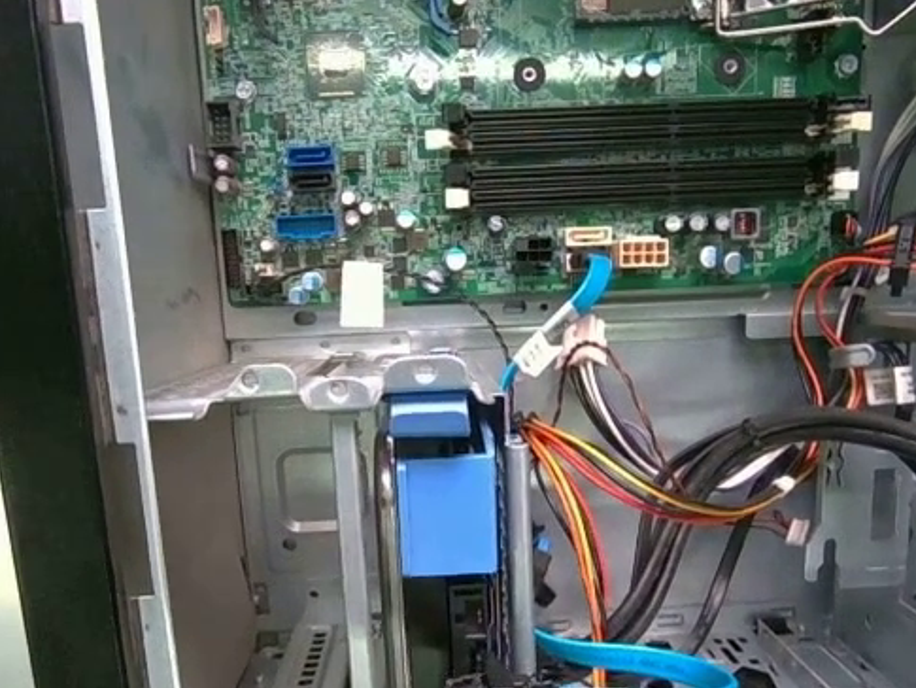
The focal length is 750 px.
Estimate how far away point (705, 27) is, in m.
0.271
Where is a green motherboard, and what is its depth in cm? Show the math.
Location: (595, 106)
Edge pixels: (208, 139), (852, 139)
Size in the image = 852 - 208 = 644 px
Actual size ≈ 23.9 cm
Depth = focal length * actual size / size in the image = 750 * 23.9 / 644 = 27.8 cm
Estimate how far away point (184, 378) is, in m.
0.246
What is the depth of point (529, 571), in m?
0.174
